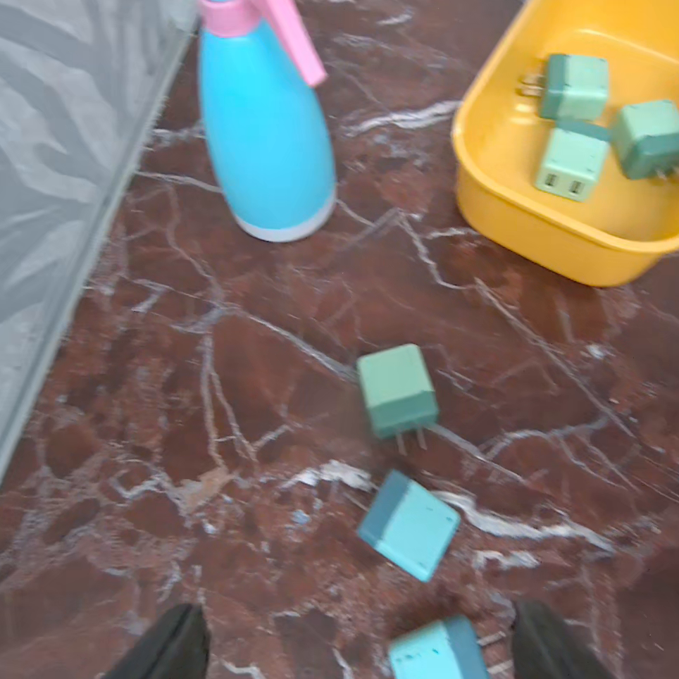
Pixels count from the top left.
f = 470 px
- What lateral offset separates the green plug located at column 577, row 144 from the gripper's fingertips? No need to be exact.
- right: 16 cm
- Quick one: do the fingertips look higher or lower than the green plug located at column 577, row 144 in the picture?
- lower
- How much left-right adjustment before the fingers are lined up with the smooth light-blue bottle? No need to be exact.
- left: 5 cm
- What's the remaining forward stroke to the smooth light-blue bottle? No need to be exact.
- ~24 cm
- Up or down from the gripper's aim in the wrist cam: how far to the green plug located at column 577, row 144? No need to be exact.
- up: 6 cm
